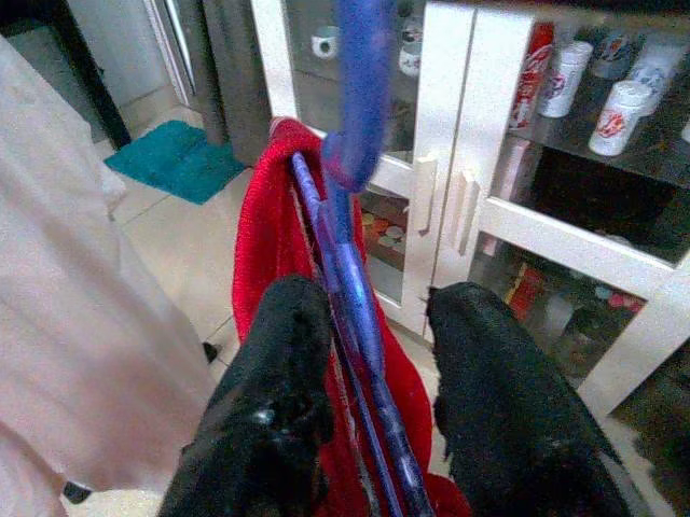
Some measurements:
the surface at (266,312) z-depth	81mm
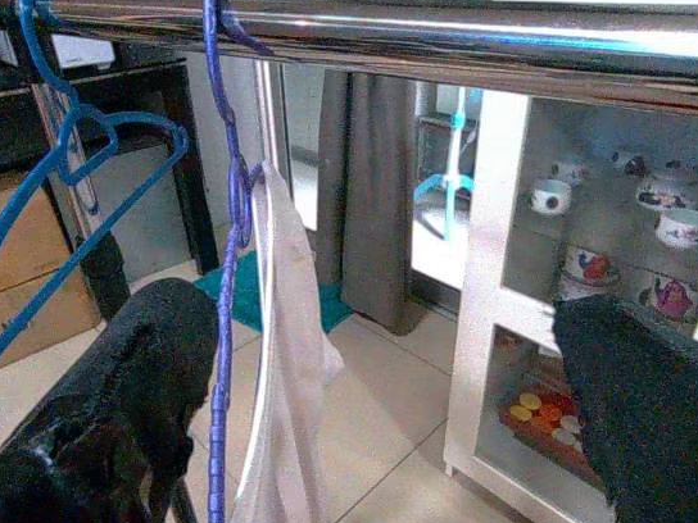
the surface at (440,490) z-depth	987mm
